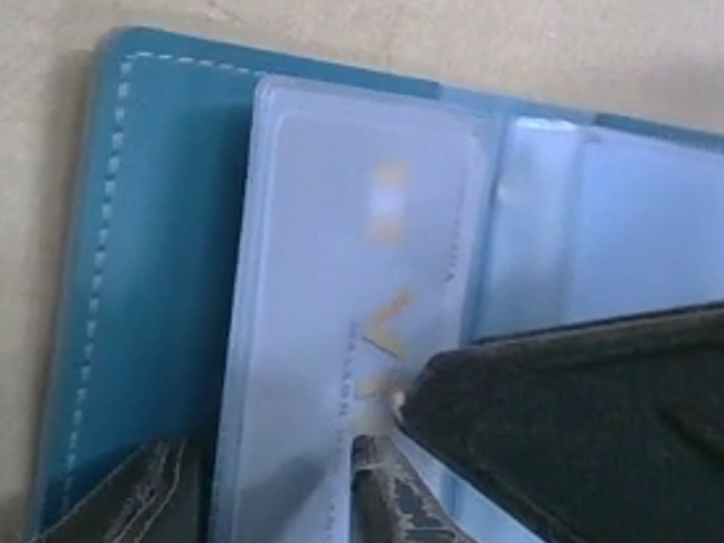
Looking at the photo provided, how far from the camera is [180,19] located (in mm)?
148

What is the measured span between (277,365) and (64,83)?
0.047 m

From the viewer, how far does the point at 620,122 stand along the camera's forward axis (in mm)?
212

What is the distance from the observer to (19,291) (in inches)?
5.44

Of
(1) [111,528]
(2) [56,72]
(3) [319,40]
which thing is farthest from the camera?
(3) [319,40]

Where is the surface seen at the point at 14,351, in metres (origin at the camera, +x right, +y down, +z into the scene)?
(-0.043, 0.010, 0.139)

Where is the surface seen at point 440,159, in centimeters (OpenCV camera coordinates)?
(1.2, -1.7, 17.3)

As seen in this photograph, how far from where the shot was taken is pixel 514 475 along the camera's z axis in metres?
0.152

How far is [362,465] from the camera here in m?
0.134

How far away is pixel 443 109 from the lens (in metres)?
0.177

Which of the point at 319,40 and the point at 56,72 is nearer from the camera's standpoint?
the point at 56,72

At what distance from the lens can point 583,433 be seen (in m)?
0.149

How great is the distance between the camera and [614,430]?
14.8 centimetres

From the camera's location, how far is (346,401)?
6.51 inches

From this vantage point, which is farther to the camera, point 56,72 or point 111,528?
point 56,72

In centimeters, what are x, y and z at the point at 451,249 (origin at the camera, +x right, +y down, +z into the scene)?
(1.4, -0.3, 17.7)

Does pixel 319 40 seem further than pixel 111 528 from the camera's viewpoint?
Yes

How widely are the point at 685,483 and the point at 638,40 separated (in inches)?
3.87

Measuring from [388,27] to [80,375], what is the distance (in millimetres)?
70

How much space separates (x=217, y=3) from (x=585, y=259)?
0.085 metres

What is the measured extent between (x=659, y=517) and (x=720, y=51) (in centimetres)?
11.9

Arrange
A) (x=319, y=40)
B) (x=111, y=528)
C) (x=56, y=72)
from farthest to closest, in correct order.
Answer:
(x=319, y=40), (x=56, y=72), (x=111, y=528)
